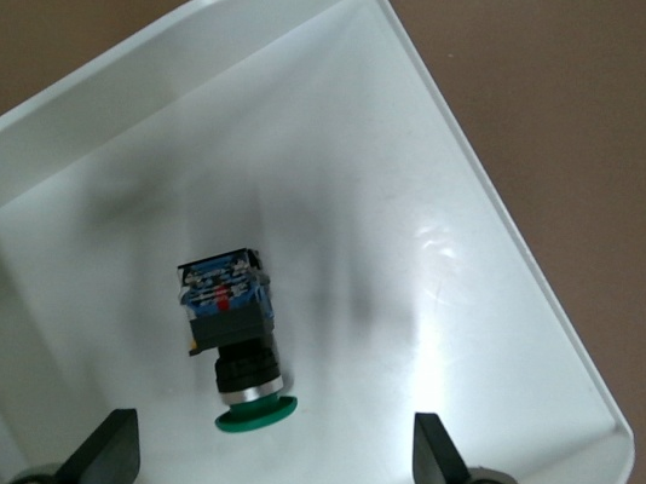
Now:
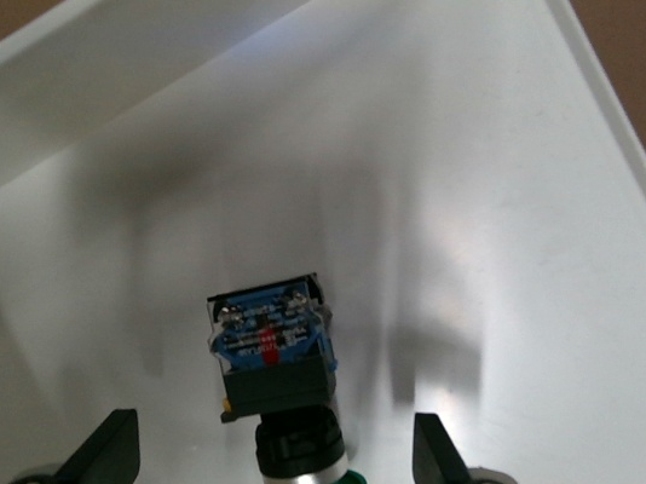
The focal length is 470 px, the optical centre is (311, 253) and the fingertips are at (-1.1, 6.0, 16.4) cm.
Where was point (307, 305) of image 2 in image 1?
[248, 269]
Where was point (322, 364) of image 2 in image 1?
[259, 309]
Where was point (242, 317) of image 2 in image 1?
[202, 279]
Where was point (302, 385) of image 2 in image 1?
[246, 323]
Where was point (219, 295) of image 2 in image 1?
[186, 264]
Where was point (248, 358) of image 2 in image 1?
[207, 307]
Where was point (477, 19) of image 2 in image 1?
[363, 69]
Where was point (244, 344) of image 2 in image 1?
[204, 297]
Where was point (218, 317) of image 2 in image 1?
[185, 280]
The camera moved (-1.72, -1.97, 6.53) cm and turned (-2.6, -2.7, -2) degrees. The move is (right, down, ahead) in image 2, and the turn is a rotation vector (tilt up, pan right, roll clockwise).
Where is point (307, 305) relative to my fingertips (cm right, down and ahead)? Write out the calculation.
In image 1: (248, 269)
Lens distortion: small
Without the rotation = (248, 269) rotated by (2.6, 2.7, 2) degrees = (270, 246)
Disparity in y = 246 − 305 = -59 px
Pixels from centre = 246 − 253 = -7 px
Depth = (focal length × move down − pixels from centre × move ahead) ÷ disparity = (470 × (-1.97) − (-7) × 6.53) ÷ (-59) = (-925.9 − (-45.71)) ÷ (-59) = -880.19 ÷ (-59) = 14.9 cm
Right of the camera = (x − centre x) × depth ÷ focal length = (307 − 311) × 14.9 ÷ 470 = -0.1 cm
Down from the camera = (y − centre y) × depth ÷ focal length = (305 − 253) × 14.9 ÷ 470 = 1.6 cm
Offset = (right, down, depth) − fingertips = (-0.1, 1.6, 14.9) − (-1.1, 6.0, 16.4) = (1.0, -4.4, -1.5) cm
Between the fingers? no
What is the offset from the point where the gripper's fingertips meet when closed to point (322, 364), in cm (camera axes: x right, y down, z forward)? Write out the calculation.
In image 1: (259, 309)
Lens distortion: small
Without the rotation = (259, 309) rotated by (2.6, 2.7, 2) degrees = (280, 286)
Disparity in y = 286 − 364 = -78 px
Pixels from centre = 286 − 253 = 33 px
Depth = (focal length × move down − pixels from centre × move ahead) ÷ disparity = (470 × (-1.97) − 33 × 6.53) ÷ (-78) = (-925.9 − 215.49) ÷ (-78) = -1141.39 ÷ (-78) = 14.6 cm
Right of the camera = (x − centre x) × depth ÷ focal length = (322 − 311) × 14.6 ÷ 470 = 0.3 cm
Down from the camera = (y − centre y) × depth ÷ focal length = (364 − 253) × 14.6 ÷ 470 = 3.4 cm
Offset = (right, down, depth) − fingertips = (0.3, 3.4, 14.6) − (-1.1, 6.0, 16.4) = (1.4, -2.6, -1.8) cm
Between the fingers? no
